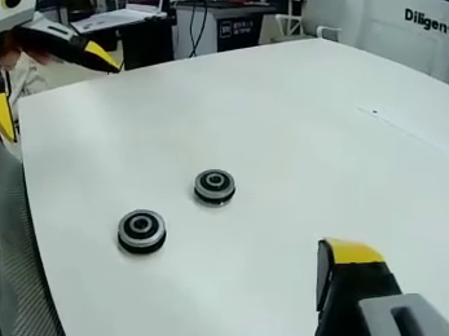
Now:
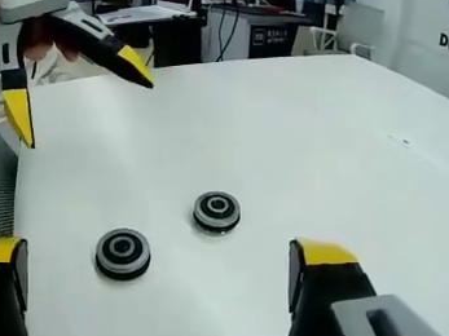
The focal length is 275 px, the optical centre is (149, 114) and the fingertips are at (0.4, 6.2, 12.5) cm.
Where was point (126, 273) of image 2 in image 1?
[147, 247]
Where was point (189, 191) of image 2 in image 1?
[186, 172]
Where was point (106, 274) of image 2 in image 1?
[128, 250]
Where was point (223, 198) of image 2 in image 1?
[219, 174]
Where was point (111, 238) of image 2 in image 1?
[130, 218]
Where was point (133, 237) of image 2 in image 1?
[149, 215]
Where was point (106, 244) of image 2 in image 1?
[127, 224]
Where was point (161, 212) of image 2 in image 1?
[164, 191]
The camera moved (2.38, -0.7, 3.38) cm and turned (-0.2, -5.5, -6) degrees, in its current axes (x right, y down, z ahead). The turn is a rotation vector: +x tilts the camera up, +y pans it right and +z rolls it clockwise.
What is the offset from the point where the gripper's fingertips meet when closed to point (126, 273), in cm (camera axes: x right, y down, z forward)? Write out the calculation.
Match in image 1: (147, 247)
Lens distortion: significant, but it mostly cancels in the depth
Corrected for the turn = (147, 247) rotated by (0.2, 5.5, 6) degrees = (160, 246)
Parallax in x = 160 - 126 = 34 px
Pixels from centre = 160 - 149 = 11 px
Depth = (focal length * move right - pixels from centre * move ahead) / parallax = (275 * 2.38 - 11 * 3.38) / 34 = (654.5 - 37.18) / 34 = 617.32 / 34 = 18.2 cm
Right of the camera: about -1.7 cm
Down from the camera: about 12.0 cm
Offset = (right, down, depth) - fingertips = (-1.7, 12.0, 18.2) - (0.4, 6.2, 12.5) = (-2.1, 5.8, 5.7) cm
Between the fingers? no
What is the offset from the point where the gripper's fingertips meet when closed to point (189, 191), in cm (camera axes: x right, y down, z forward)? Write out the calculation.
Match in image 1: (186, 172)
Lens distortion: too large to triangulate
Depth: about 27.8 cm
Right of the camera: about 4.2 cm
Down from the camera: about 8.1 cm
Offset = (right, down, depth) - fingertips = (4.2, 8.1, 27.8) - (0.4, 6.2, 12.5) = (3.8, 1.9, 15.3) cm
Between the fingers? no
